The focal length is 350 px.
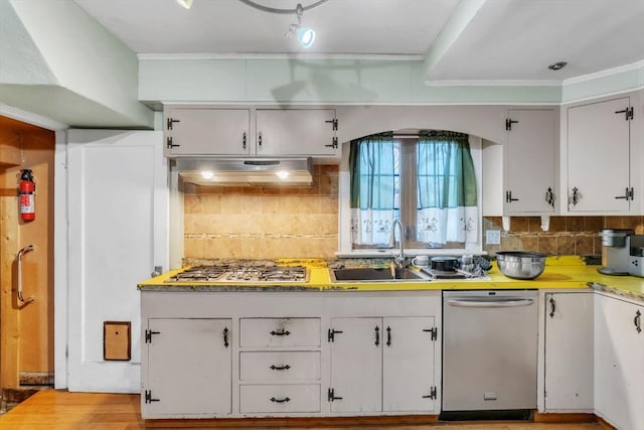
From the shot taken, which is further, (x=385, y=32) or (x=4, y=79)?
(x=385, y=32)

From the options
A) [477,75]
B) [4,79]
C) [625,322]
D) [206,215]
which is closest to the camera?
[4,79]

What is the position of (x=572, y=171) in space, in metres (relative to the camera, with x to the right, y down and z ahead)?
(1.78, -0.31, 2.48)

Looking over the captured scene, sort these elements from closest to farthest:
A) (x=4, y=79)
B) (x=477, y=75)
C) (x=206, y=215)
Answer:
1. (x=4, y=79)
2. (x=477, y=75)
3. (x=206, y=215)

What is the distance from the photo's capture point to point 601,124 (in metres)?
2.39

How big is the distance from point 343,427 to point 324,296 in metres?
0.84

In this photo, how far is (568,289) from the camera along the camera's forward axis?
219cm

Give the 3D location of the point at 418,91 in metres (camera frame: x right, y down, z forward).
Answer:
(0.68, -0.87, 2.46)

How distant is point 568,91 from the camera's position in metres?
2.48

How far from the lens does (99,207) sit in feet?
8.51

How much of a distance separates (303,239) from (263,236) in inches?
12.8

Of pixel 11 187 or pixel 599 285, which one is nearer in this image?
pixel 599 285

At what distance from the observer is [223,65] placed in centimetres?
243

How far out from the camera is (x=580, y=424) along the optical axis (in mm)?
2223

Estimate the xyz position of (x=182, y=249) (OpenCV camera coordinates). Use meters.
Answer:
(-1.12, 0.27, 2.80)

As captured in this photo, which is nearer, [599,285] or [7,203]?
[599,285]

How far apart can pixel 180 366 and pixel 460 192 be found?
7.82 feet

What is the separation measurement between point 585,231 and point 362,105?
2097mm

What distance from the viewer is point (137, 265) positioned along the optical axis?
2596 millimetres

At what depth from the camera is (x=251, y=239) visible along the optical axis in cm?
281

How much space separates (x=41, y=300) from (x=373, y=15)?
10.3 ft

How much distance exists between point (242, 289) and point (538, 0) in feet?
6.98

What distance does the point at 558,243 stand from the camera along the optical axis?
2.83 meters
